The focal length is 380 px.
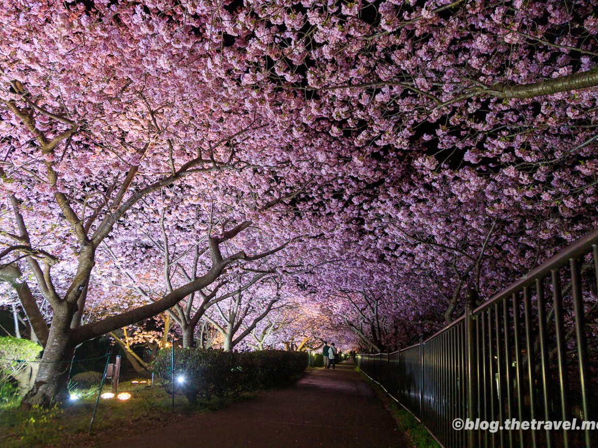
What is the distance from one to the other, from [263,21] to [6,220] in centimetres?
1115

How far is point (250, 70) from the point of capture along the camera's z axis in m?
8.24

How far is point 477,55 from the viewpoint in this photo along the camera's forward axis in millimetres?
7962

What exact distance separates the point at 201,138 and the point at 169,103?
1.65 m

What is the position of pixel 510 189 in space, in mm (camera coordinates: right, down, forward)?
(5020, -824, 9127)

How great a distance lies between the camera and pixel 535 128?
21.1 feet

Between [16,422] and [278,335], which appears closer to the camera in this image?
[16,422]

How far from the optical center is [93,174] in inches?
523

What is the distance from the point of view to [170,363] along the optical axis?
10.1 metres

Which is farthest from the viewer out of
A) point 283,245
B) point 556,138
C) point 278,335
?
point 278,335

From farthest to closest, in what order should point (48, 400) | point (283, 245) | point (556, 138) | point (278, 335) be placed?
point (278, 335) → point (283, 245) → point (556, 138) → point (48, 400)

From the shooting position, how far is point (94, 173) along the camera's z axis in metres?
12.8

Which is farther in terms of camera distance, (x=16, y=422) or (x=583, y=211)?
(x=583, y=211)

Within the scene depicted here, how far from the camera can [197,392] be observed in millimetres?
10062

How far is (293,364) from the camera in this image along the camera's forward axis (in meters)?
22.3

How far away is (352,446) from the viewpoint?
249 inches

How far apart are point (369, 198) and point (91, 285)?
15.5 meters

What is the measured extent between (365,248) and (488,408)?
15613mm

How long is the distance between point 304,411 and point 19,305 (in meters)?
19.0

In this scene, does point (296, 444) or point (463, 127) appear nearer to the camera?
point (296, 444)

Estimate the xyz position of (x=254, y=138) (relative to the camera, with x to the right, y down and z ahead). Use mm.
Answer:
(-1417, -2702, 11777)

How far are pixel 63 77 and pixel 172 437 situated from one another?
7667 millimetres

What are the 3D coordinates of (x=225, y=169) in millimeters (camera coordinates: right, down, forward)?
(-2306, -1708, 11627)
